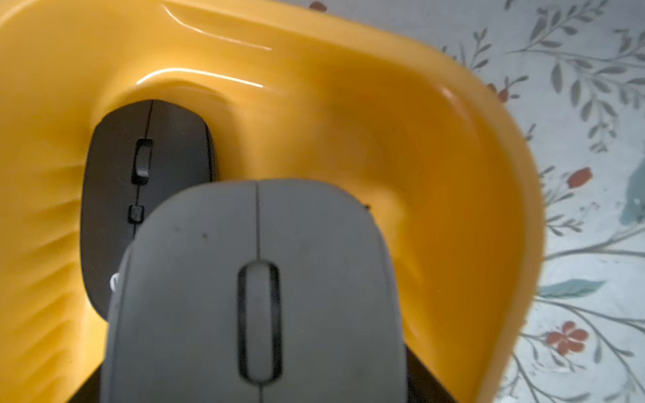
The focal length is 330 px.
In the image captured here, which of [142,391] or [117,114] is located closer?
[142,391]

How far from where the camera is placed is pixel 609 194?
164 millimetres

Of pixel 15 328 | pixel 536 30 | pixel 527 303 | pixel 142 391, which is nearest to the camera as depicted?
pixel 142 391

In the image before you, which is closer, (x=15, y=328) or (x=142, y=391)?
(x=142, y=391)

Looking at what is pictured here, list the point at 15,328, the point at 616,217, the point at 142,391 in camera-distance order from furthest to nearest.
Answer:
the point at 616,217 > the point at 15,328 > the point at 142,391

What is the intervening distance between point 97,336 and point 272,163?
0.126 m

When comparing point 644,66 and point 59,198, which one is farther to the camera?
point 644,66

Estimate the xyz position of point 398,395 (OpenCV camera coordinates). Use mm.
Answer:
(15, 38, 80)

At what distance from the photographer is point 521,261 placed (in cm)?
9.3

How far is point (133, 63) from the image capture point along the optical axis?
0.121 m

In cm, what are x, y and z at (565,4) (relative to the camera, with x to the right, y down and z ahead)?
(9.7, -7.5, 14.5)

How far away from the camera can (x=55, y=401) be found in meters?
0.159

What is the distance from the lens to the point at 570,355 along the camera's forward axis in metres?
0.182

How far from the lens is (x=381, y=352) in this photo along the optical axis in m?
0.079

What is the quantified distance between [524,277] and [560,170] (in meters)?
0.089

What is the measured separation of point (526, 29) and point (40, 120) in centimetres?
19.3

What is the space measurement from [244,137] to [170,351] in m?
0.096

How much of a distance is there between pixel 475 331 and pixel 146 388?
9.2cm

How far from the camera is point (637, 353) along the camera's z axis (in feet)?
0.602

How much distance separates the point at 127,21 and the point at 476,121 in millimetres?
102

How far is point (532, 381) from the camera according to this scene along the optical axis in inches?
7.25

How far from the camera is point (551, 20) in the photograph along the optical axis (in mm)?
146

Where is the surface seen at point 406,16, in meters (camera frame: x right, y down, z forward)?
(0.035, -0.073, 0.141)
